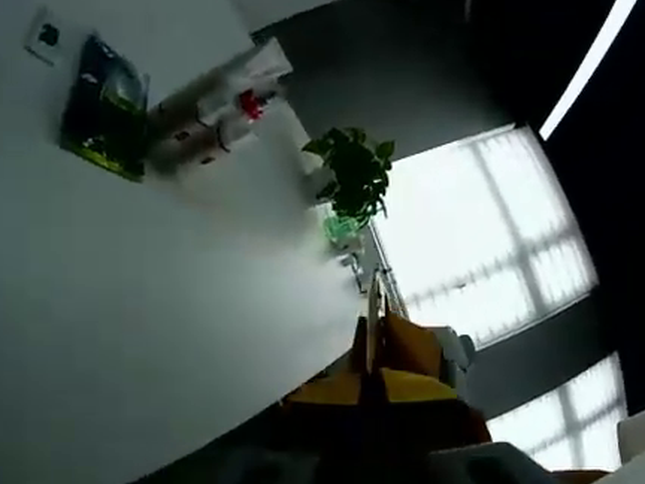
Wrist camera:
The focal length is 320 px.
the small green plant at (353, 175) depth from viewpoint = 1.16 m
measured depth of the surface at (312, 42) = 3.03 m
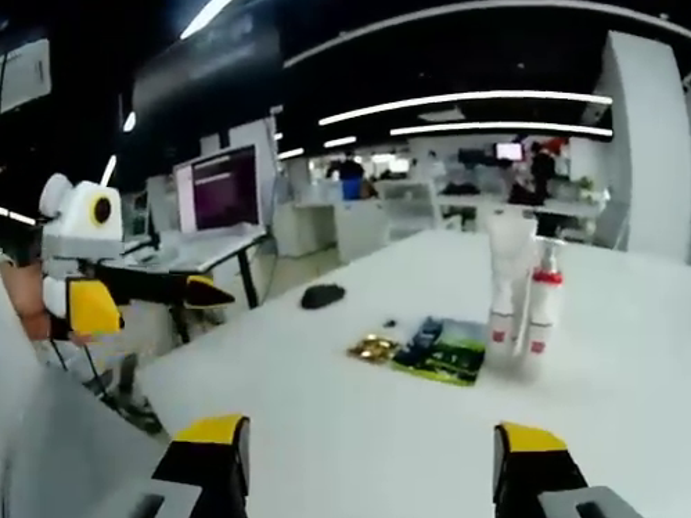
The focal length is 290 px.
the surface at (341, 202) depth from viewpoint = 2.94 m
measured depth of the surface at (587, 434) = 0.18 m
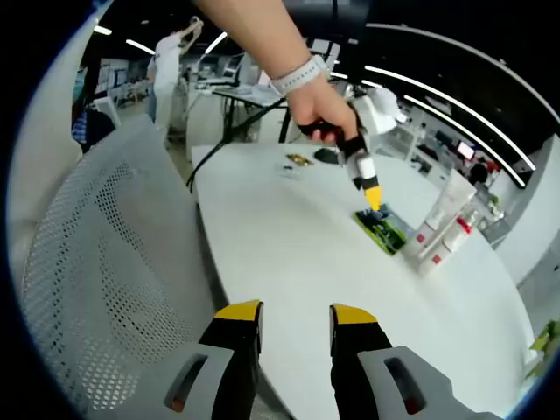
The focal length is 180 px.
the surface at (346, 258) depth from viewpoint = 0.27 m
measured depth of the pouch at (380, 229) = 0.34 m
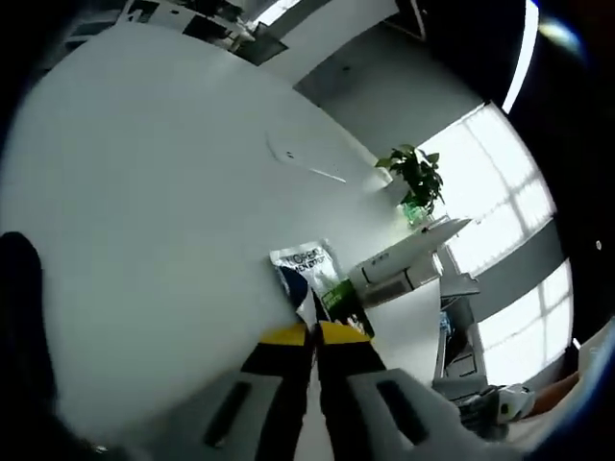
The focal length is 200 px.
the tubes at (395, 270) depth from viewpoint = 0.23 m
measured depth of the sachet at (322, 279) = 0.23 m
